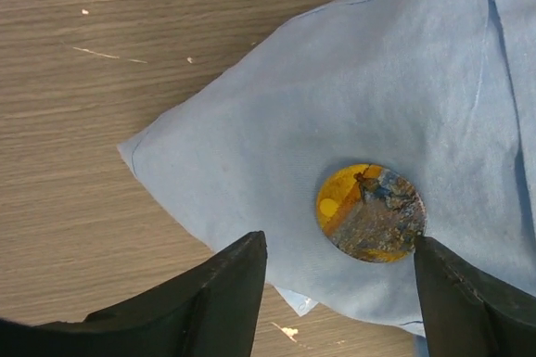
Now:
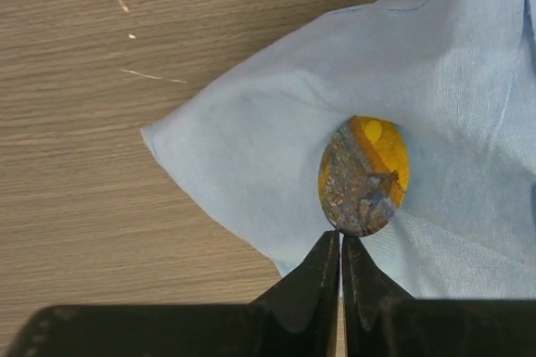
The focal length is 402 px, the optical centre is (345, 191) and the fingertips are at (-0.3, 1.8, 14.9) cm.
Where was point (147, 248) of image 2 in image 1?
[102, 239]
